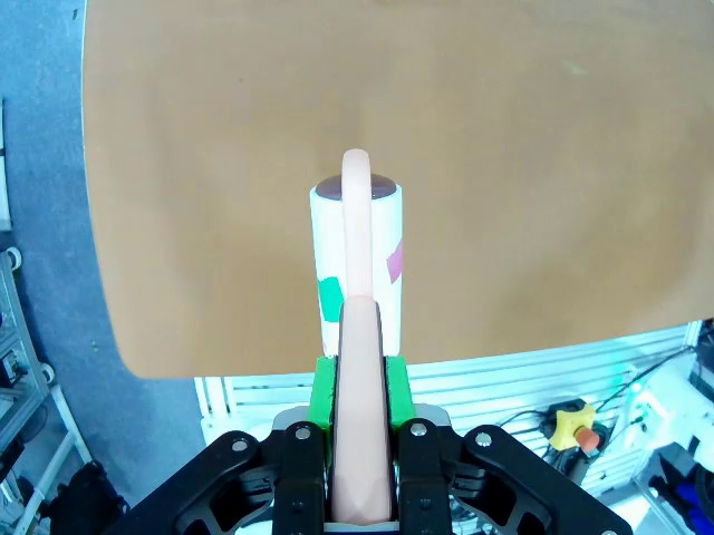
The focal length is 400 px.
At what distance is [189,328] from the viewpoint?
0.442 m

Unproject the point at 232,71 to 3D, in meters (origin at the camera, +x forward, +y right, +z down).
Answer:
(0.367, -0.127, -0.207)

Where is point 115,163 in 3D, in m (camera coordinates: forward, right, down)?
(0.377, -0.263, -0.120)

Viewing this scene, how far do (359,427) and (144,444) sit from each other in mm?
1737

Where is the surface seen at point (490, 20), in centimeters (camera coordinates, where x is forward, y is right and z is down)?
(37.6, 15.0, -28.4)

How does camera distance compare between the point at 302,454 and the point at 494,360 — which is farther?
the point at 494,360

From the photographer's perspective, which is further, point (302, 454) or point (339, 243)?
point (339, 243)

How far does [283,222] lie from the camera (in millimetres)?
422

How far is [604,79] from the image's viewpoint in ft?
1.337

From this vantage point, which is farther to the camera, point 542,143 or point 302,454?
point 542,143

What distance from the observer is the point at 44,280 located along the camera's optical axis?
3.856ft

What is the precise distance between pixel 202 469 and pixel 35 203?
1504 millimetres

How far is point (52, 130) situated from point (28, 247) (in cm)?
43.6

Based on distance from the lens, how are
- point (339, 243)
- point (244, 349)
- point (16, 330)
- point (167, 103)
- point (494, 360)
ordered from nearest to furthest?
point (339, 243), point (167, 103), point (244, 349), point (494, 360), point (16, 330)

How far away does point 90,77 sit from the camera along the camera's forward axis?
13.48 inches

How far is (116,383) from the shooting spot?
133.6 cm

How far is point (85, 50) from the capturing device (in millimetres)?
331

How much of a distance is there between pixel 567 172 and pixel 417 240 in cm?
20.9

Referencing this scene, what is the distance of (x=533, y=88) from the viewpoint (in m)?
0.405

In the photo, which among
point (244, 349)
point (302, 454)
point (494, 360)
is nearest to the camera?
point (302, 454)

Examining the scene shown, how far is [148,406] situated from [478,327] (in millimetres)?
1392

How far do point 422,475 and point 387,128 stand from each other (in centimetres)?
37.5

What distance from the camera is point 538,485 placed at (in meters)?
0.081
